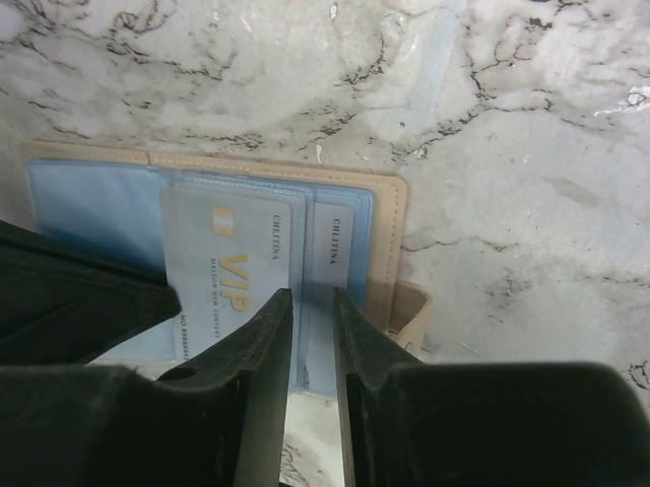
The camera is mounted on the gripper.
Pixel (369, 188) appears at a camera distance of 0.145 meters.
Relative to the camera, pixel (615, 191) sits at a depth of 0.130 meters.
The real-world distance between pixel (516, 135) and pixel (451, 56) is approximately 0.034 meters.
The distance between the camera and pixel (142, 160) comes out to 0.163 meters.
